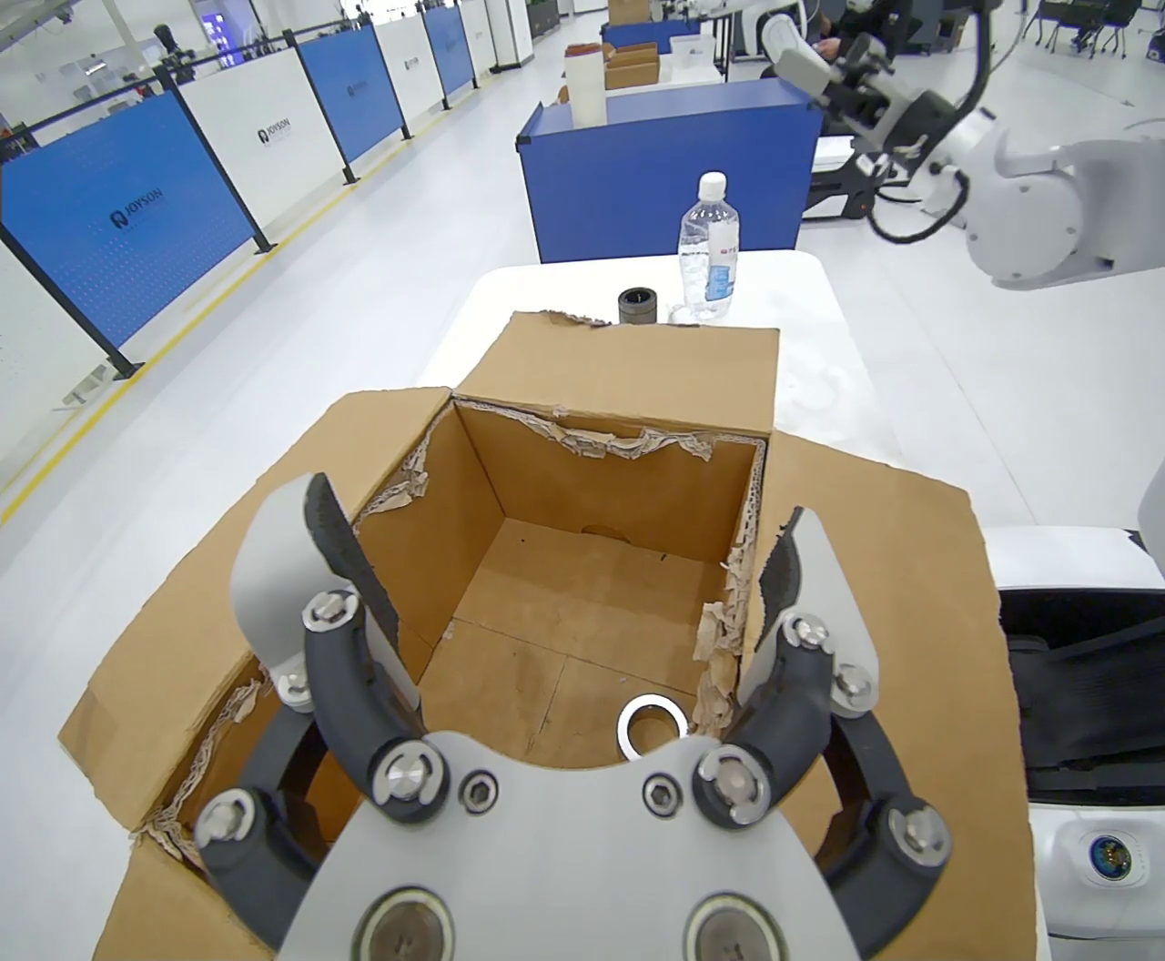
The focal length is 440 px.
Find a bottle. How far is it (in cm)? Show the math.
Pixel: (710, 228)
Edges: (679, 246), (738, 248)
Size in pixels = √((738 - 679)² + (248 - 246)²) = 59 px
Actual size ≈ 7.8 cm
Distance from the camera = focal length · actual size / size in pixels = 440 · 7.8 / 59 = 58.2 cm
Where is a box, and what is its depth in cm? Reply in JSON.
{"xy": [564, 525], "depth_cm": 42.2}
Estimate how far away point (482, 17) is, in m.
6.00
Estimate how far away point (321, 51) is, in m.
3.08
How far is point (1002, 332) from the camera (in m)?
1.46
